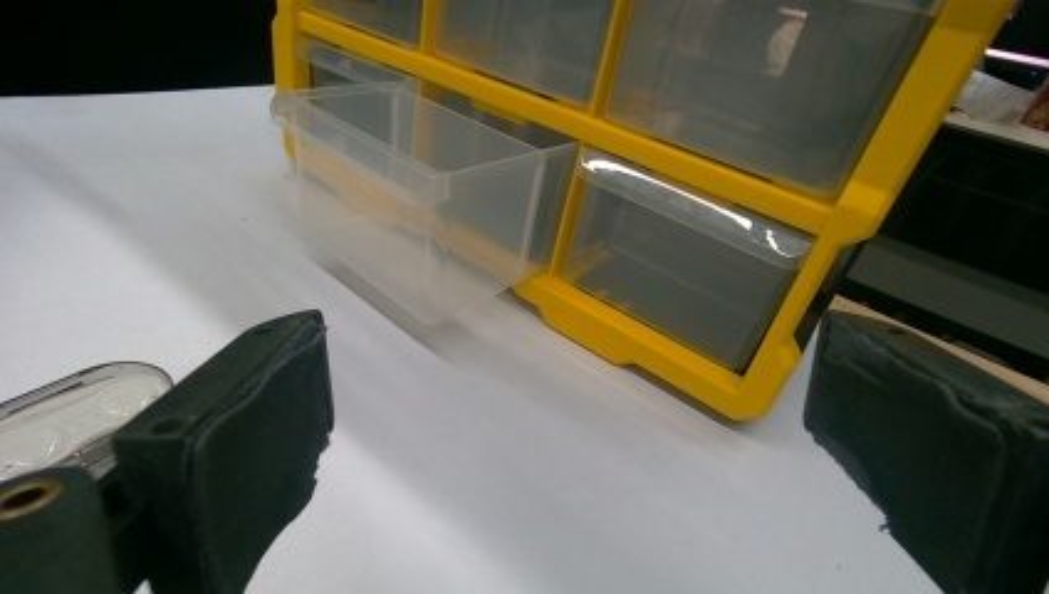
I'd like the distance from the camera to the drawer located at x=689, y=263. ~10.5 in
How far away from the viewer does the organizer located at x=753, y=110 sit? ~8.9 in
What would the drawer located at x=689, y=263 measure tip to tip? ~4.3 in
